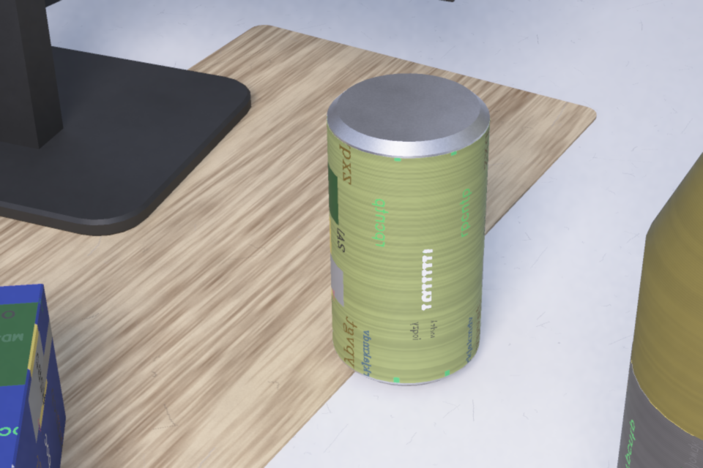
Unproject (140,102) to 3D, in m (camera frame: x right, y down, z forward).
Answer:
(-0.122, -0.076, 0.805)

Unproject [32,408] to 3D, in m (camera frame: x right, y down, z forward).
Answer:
(-0.116, 0.063, 0.506)

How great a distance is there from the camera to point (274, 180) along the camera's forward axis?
0.750m

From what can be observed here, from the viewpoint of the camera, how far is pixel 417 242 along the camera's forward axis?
0.559m

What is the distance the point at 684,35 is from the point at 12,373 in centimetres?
54.6

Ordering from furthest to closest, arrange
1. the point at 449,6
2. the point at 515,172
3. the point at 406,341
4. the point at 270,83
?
the point at 449,6 > the point at 270,83 > the point at 515,172 > the point at 406,341

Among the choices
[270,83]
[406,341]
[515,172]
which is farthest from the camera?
[270,83]

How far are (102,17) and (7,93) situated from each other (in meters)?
0.195

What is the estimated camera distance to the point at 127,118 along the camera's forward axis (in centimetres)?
78.9

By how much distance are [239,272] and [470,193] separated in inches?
6.35

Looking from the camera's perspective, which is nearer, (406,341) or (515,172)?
(406,341)

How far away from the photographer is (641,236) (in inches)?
27.66

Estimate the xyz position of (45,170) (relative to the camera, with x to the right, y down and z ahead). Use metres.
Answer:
(-0.163, -0.034, 0.743)

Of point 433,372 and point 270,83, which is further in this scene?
point 270,83

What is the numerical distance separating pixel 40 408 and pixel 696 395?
26.9 centimetres

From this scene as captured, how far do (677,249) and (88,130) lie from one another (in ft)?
1.611

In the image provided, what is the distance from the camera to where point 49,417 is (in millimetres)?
544

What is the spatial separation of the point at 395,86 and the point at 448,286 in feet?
0.280

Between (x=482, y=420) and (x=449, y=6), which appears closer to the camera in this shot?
(x=482, y=420)

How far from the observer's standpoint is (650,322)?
0.360 metres

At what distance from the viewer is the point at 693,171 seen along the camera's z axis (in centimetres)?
35.2

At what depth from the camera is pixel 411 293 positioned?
0.573 meters

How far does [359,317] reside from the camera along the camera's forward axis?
588mm
